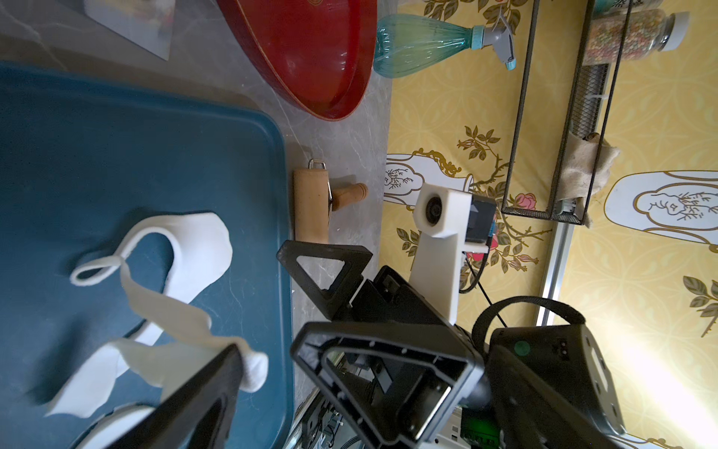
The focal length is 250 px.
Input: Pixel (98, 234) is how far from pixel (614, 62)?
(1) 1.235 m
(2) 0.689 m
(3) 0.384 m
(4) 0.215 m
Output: 2
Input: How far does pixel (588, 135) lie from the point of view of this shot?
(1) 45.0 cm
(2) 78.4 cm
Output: 1
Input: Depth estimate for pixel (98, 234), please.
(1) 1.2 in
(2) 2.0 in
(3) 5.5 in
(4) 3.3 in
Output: 3
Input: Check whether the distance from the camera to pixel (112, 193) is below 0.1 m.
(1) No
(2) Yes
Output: 1
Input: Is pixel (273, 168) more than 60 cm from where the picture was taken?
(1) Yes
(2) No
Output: 2
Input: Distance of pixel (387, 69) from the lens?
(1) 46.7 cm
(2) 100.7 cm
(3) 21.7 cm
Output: 1
